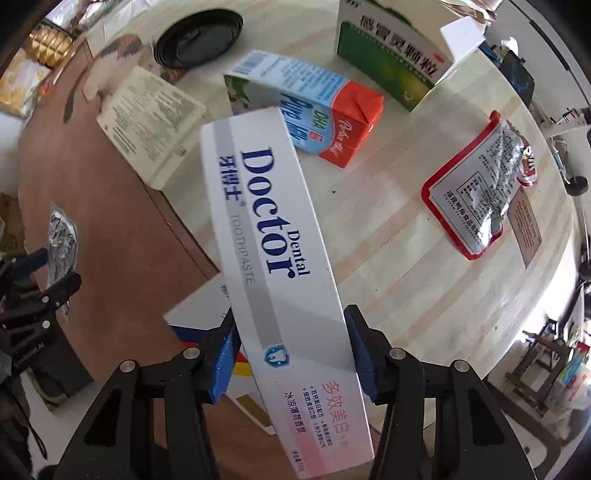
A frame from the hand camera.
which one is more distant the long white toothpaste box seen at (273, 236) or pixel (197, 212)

That's pixel (197, 212).

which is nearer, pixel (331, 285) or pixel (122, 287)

Pixel (331, 285).

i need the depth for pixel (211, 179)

Roughly 97 millimeters.

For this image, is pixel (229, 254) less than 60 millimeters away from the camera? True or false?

False.

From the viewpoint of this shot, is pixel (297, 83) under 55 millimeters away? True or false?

False.

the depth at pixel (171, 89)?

The camera is 156 millimeters from pixel (171, 89).

